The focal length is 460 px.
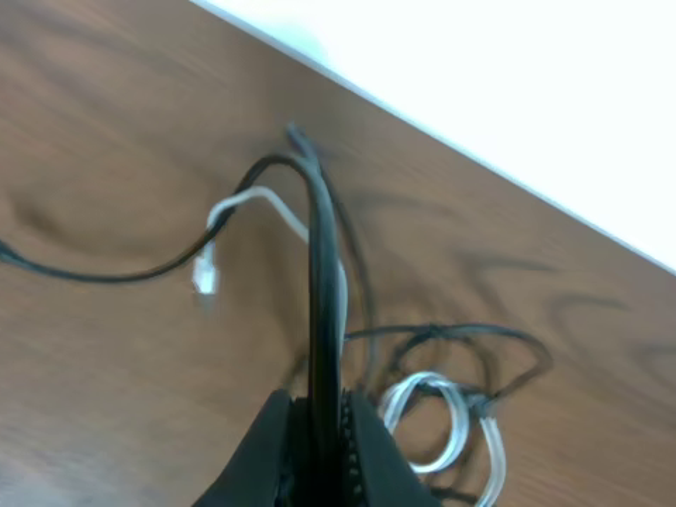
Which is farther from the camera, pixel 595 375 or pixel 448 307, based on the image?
pixel 595 375

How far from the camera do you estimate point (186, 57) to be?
34.2cm

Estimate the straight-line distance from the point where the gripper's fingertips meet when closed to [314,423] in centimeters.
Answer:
1.3

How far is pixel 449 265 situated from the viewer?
1.252 feet

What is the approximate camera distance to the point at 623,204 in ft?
1.389

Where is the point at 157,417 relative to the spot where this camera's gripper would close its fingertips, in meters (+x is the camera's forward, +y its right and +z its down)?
(0.180, -0.107, 0.067)

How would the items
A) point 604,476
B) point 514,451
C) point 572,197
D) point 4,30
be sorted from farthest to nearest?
point 572,197 → point 604,476 → point 514,451 → point 4,30

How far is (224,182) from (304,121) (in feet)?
0.281

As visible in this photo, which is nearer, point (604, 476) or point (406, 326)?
point (406, 326)

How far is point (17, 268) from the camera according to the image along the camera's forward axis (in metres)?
0.267

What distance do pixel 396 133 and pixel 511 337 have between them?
7.78 inches

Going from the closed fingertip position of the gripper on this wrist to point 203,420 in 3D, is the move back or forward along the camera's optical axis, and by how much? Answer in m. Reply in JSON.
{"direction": "forward", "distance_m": 0.189}

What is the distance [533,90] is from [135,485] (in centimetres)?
37.8

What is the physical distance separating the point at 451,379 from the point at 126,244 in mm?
256

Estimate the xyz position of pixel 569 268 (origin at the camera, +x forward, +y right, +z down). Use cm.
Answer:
(42.8, 21.3, 1.4)

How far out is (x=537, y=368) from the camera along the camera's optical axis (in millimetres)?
387

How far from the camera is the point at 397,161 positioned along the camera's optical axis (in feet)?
1.275

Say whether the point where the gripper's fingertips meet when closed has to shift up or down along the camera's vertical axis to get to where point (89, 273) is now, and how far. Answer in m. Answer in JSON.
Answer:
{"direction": "up", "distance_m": 0.021}

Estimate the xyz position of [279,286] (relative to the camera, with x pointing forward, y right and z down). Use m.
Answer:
(0.325, -0.042, 0.023)

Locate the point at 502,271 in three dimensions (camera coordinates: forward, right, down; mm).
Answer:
(399, 141, 15)

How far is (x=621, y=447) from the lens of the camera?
39.9 centimetres

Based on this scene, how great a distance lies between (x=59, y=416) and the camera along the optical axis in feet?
0.842

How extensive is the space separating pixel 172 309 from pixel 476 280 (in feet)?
0.795

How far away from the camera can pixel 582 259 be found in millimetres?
437

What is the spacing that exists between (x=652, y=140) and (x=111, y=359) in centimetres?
41.1

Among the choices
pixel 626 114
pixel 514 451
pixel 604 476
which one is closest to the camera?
pixel 626 114
